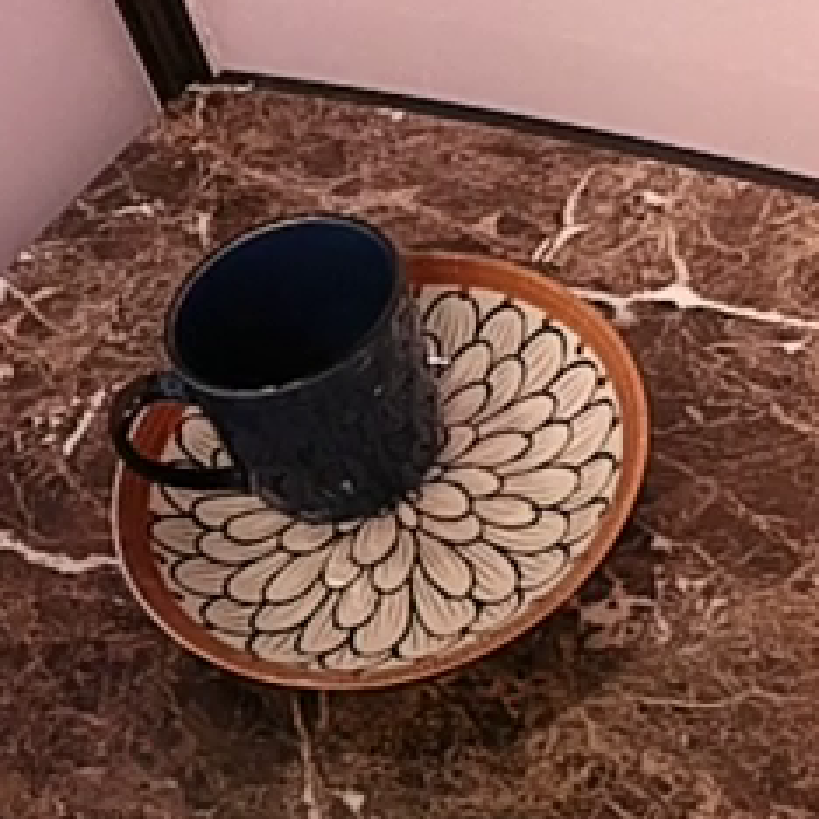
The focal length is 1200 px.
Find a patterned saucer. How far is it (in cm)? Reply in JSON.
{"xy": [411, 593], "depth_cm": 43.5}
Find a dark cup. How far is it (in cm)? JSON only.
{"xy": [295, 330], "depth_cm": 45.5}
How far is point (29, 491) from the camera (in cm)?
52.1
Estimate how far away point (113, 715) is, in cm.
44.2
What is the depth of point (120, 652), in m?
0.459
